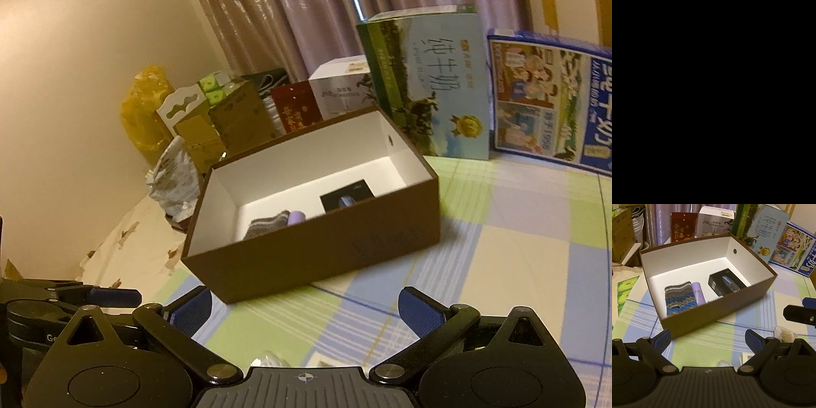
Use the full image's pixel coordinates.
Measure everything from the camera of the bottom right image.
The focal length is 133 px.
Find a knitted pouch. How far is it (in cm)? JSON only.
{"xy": [679, 300], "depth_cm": 36.6}
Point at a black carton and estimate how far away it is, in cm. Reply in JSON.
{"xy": [726, 284], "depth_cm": 39.7}
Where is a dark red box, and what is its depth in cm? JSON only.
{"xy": [683, 228], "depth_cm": 48.1}
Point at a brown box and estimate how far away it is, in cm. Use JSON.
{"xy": [720, 308], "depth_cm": 31.6}
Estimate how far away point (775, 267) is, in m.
0.574
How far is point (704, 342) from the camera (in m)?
0.331
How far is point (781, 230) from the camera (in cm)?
41.4
